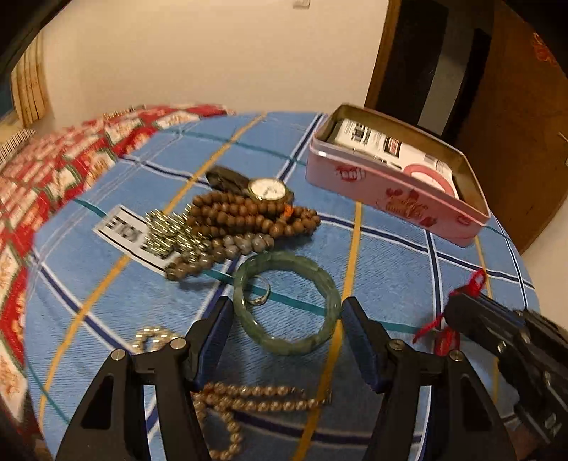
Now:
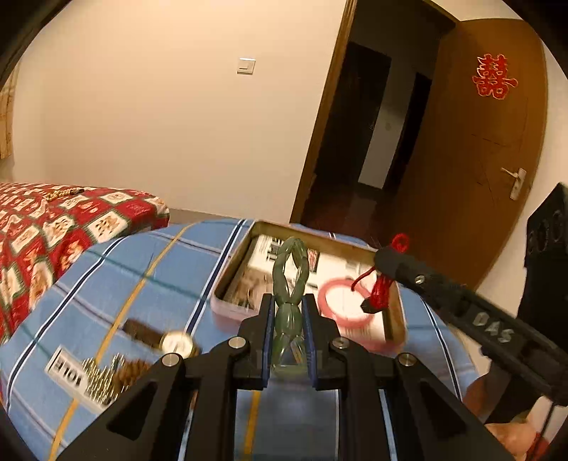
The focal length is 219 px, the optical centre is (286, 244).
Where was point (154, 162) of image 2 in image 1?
[211, 92]
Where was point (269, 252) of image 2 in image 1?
[353, 134]
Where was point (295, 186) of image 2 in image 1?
hidden
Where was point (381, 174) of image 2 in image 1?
[441, 121]
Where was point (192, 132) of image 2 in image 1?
[250, 61]
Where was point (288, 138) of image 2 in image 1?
[350, 68]
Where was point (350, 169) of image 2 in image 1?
[410, 111]
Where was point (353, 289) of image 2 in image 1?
[433, 178]
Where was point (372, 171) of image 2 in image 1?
[432, 116]
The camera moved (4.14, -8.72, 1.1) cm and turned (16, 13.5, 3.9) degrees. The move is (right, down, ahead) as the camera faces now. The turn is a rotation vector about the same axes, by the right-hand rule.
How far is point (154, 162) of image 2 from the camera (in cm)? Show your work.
Same point in image 1: (211, 92)
Lens distortion: too large to triangulate
Depth ≈ 112.1 cm
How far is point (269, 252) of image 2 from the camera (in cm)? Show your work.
Same point in image 1: (353, 134)
Lens distortion: too large to triangulate
Depth ≈ 30.5 cm
